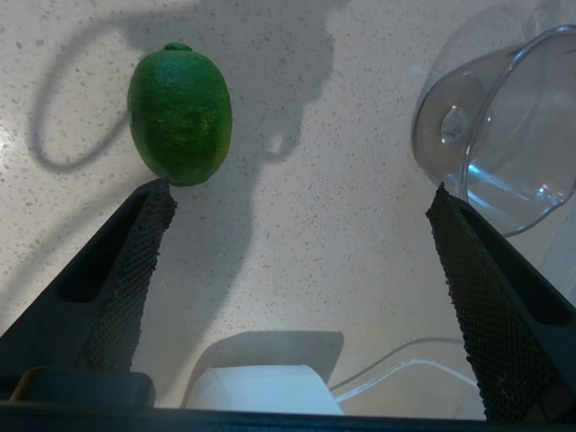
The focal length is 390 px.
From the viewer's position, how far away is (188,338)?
358 mm

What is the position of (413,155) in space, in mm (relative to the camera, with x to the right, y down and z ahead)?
(126, -62, 398)

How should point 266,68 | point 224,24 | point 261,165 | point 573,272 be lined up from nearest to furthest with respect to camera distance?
point 224,24
point 266,68
point 261,165
point 573,272

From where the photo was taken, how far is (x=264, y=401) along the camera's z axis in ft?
1.036

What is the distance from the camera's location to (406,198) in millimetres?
419

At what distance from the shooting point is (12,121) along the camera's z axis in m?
0.228

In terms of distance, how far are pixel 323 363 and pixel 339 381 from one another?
51 millimetres

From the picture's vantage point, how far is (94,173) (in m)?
0.263

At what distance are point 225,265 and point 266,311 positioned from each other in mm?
77

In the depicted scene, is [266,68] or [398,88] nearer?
[266,68]

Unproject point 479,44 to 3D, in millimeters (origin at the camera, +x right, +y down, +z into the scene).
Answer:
(183, -165, 379)

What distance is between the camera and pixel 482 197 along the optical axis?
0.374 m

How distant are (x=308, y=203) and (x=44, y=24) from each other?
0.239 m

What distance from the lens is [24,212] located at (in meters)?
0.251

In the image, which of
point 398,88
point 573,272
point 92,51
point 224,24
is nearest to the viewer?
point 92,51

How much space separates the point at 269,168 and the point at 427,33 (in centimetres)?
18.5

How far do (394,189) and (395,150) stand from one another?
42 millimetres

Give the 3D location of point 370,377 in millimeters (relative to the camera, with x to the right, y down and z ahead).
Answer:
(110, 217, 523)

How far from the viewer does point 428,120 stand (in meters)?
0.359

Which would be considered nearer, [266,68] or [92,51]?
[92,51]

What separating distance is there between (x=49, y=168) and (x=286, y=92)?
181mm

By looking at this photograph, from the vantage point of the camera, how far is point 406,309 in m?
0.499

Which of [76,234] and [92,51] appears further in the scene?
[76,234]
